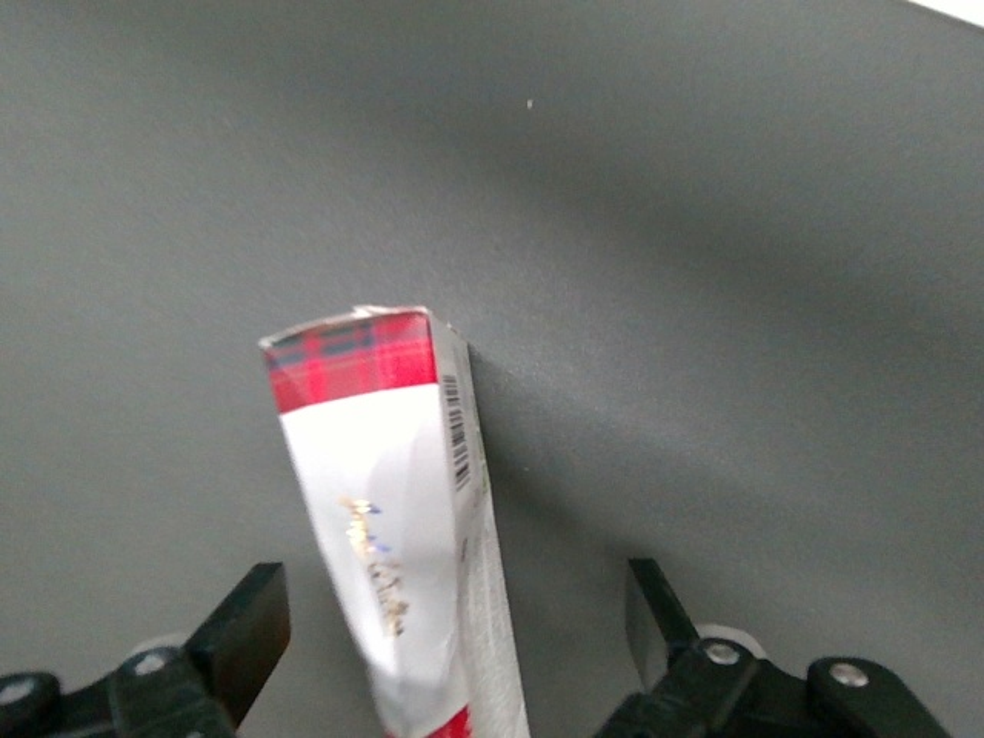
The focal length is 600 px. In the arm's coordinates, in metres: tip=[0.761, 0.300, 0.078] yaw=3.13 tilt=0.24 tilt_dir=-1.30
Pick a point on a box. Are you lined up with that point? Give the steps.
Box: at (371, 383)
Going straight down, the gripper lands at: (452, 567)
Gap right in the image ~ -0.012 m
Gap up in the image ~ 0.049 m
Image right, in the arm's axes = (cos(yaw), sin(yaw)) = (cos(3.13), sin(3.13)) = (-1.000, 0.012)
Image up, in the arm's axes = (-sin(yaw), cos(yaw)) = (-0.012, -1.000)
Move = gap right * image right + gap up * image up = -0.012 * (-1.000, 0.012) + 0.049 * (-0.012, -1.000) = (0.011, -0.049) m
Target = tip + move = (0.761, 0.300) + (0.011, -0.049) = (0.772, 0.251) m
Distance to move = sqrt(0.011**2 + (-0.049)**2) = 0.050 m
Lined up (within 0.02 m)? 0.050 >= 0.02, so no
